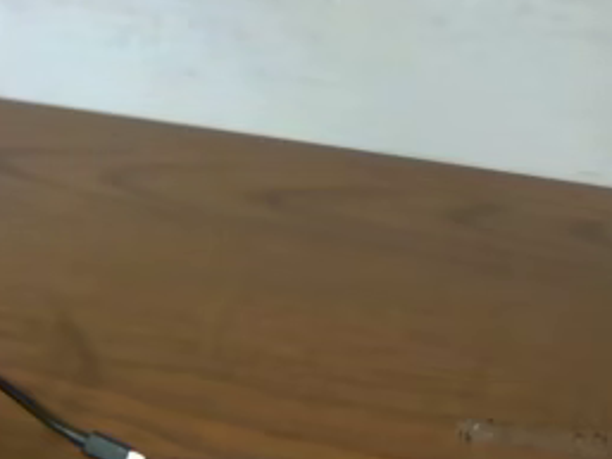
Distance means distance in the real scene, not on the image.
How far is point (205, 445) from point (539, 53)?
382mm

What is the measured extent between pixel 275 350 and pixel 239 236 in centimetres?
11.6

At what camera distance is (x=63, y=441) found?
0.336 meters

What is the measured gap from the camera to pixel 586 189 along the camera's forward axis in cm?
58.6

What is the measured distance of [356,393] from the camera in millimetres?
367

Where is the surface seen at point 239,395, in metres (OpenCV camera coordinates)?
(-0.030, 0.078, 0.364)

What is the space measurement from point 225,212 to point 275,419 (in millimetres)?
199

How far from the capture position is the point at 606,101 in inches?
22.17

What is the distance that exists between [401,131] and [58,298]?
0.298m

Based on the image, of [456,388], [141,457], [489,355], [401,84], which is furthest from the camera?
[401,84]

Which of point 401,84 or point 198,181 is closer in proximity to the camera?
point 198,181

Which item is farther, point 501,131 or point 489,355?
point 501,131

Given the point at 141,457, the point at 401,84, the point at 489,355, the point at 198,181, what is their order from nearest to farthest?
the point at 141,457, the point at 489,355, the point at 198,181, the point at 401,84

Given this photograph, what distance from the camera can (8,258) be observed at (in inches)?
18.16

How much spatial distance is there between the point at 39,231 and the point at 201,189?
0.111m

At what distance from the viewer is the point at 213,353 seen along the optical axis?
0.390m

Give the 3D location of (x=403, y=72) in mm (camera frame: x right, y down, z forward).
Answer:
(76, -118, 588)

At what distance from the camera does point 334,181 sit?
56.8 centimetres

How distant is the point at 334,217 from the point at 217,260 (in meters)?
0.092

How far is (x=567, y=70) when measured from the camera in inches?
22.03

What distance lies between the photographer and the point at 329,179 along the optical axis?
57.2 centimetres

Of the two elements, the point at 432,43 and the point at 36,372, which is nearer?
the point at 36,372

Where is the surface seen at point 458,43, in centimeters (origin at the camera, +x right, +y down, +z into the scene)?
(11.4, -13.7, 57.0)
